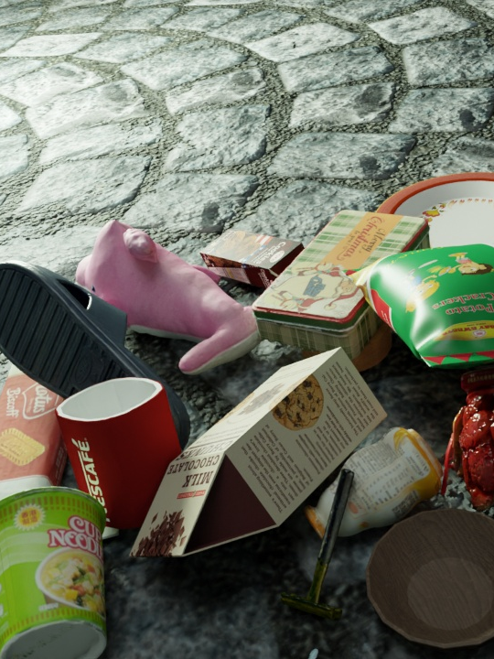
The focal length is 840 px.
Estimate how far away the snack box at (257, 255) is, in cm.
95.8
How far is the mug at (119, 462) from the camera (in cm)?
69.7
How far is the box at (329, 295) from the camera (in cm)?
86.4
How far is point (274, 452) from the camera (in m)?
0.624
